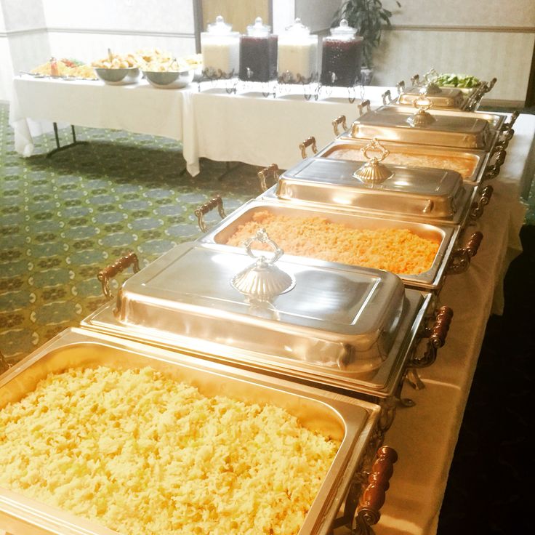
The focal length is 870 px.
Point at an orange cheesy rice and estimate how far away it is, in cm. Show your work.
Pixel: (343, 242)
Edge pixels: (238, 226), (435, 256)
Span in pixels = sqrt((435 - 238)^2 + (256 - 226)^2) = 199 px
Actual span ≈ 43.3 cm
Distance from the camera = focal length * actual span / span in pixels = 870 * 43.3 / 199 = 189.3 cm
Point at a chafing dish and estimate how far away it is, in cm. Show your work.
Pixel: (355, 222)
Edge pixels: (202, 209), (472, 255)
Span in pixels = sqrt((472 - 202)^2 + (255 - 209)^2) = 274 px
Actual span ≈ 61.0 cm
Distance from the camera = focal length * actual span / span in pixels = 870 * 61.0 / 274 = 193.7 cm
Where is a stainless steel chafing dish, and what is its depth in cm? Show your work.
Pixel: (286, 323)
Edge pixels: (91, 315), (443, 341)
Span in pixels = sqrt((443 - 91)^2 + (341 - 315)^2) = 353 px
Actual span ≈ 63.7 cm
Distance from the camera = focal length * actual span / span in pixels = 870 * 63.7 / 353 = 157.0 cm
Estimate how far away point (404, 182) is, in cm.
206.9
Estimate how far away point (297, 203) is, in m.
2.049
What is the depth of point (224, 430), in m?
1.477
